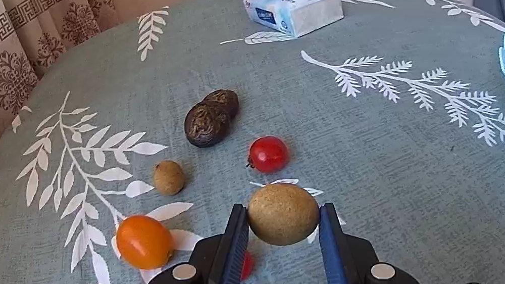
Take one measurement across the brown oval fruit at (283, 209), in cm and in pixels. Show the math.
Physical size ≈ 2.4 cm
Opposite edges: (283, 184), (283, 245)
Size in the image = 245 - 184 = 61 px
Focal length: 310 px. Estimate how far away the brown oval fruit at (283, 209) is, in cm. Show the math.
Depth = focal length · physical size / size in the image = 310 · 2.4 / 61 = 12.2 cm
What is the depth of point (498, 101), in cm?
25.9
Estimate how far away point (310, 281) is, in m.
0.171
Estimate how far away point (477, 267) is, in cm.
14.9
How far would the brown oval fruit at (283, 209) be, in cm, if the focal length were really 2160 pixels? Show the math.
Depth = focal length · physical size / size in the image = 2160 · 2.4 / 61 = 85.0 cm
